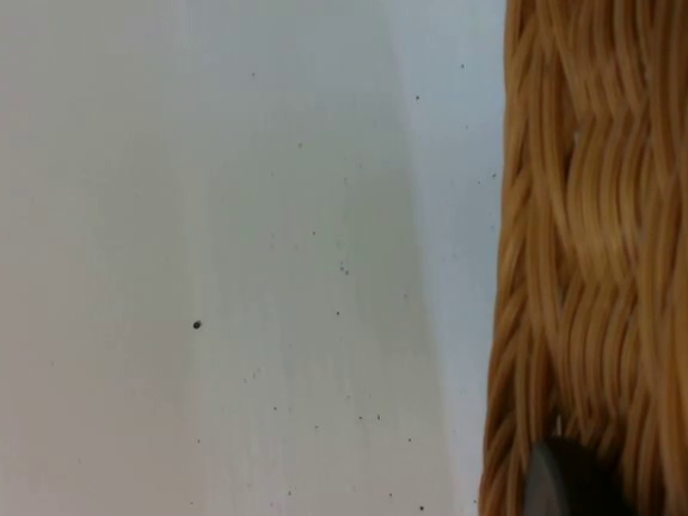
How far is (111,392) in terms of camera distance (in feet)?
0.69

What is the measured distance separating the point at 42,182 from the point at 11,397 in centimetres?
6.0

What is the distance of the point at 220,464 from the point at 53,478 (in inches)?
1.86

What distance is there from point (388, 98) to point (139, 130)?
3.36 inches

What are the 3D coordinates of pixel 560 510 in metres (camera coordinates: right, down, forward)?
(0.028, 0.033, 0.095)

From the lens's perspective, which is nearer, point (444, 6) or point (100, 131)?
point (100, 131)

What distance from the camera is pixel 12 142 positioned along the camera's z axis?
203 mm

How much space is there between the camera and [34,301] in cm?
20.3

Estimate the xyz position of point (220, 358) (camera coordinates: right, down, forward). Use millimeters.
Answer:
(-38, 31, 224)

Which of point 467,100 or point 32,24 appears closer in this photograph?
point 32,24

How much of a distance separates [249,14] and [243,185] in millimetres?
54

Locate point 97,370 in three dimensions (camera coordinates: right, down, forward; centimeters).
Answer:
(-7.0, 3.2, 20.9)

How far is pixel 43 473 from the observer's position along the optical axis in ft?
0.66

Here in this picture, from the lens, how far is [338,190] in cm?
24.4

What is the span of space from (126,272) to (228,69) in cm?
7.1

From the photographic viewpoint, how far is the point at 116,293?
0.21 m

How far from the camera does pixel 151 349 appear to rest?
216 mm

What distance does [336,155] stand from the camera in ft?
0.80

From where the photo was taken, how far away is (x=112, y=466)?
20.9 cm

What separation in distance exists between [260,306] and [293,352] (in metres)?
0.02
